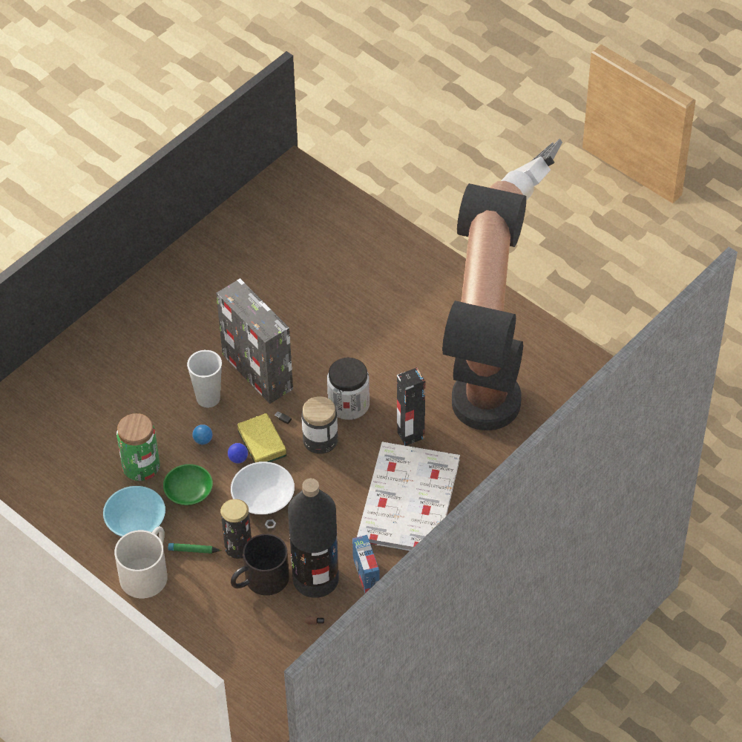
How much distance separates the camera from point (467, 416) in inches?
178.51

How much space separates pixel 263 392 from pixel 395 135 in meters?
1.529

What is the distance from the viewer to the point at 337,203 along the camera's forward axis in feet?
16.163

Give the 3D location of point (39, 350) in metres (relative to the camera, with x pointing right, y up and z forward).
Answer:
(-0.682, 0.042, 4.688)

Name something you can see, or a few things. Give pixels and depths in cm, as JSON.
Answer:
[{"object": "can", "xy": [235, 527], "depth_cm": 428.1}, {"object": "box", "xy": [255, 340], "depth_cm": 447.7}]

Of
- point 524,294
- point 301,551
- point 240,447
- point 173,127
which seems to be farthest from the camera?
point 173,127

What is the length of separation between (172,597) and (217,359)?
0.506m

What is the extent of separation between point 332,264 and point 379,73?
1385 millimetres

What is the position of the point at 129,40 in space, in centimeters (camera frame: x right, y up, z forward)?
(-65.4, 89.5, 616.8)

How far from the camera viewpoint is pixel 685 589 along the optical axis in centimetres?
508.5

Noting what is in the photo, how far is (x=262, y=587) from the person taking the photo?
430.0 cm

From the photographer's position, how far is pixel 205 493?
175.37 inches

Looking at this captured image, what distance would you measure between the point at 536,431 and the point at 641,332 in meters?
0.293

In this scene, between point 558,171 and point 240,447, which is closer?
point 240,447

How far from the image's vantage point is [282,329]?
175.55 inches

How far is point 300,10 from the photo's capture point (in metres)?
6.233

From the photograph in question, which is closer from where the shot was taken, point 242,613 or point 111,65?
point 242,613

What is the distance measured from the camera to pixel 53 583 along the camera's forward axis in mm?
3974
